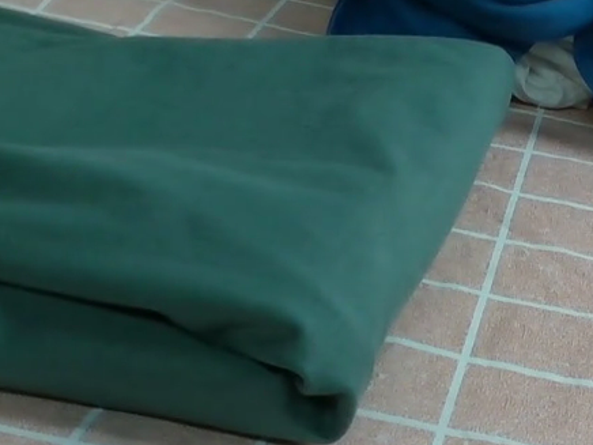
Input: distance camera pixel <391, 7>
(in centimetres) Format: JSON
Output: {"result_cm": 55.3}
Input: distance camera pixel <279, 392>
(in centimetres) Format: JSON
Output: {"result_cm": 33.9}
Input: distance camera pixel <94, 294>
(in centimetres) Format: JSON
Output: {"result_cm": 34.8}
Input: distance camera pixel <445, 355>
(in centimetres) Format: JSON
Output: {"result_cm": 39.1}
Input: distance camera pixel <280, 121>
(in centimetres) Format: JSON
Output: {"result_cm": 42.9}
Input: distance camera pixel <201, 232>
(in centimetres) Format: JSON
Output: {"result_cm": 35.2}
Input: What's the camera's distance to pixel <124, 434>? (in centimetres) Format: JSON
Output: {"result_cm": 34.5}
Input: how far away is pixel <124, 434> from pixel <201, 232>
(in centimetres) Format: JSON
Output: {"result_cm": 6.0}
